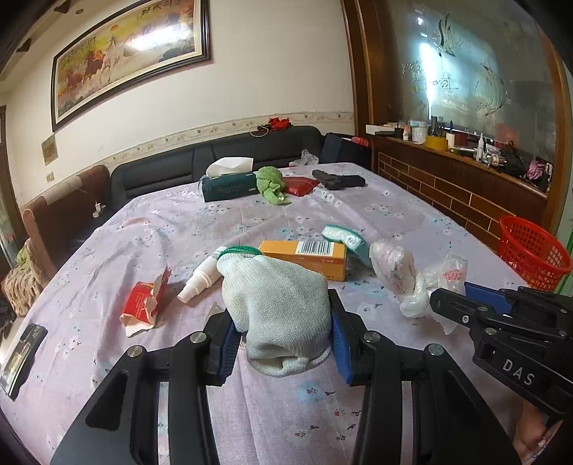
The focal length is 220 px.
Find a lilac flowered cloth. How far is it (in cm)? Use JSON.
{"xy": [301, 419], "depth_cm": 12.6}
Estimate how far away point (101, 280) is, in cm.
28.1
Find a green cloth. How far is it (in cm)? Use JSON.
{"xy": [269, 178], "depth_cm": 51.9}
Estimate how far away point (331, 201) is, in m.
0.473
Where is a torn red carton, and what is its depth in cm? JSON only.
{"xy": [138, 315], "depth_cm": 20.6}
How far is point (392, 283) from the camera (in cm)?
14.8
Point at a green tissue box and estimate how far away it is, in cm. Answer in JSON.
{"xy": [227, 186], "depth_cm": 53.3}
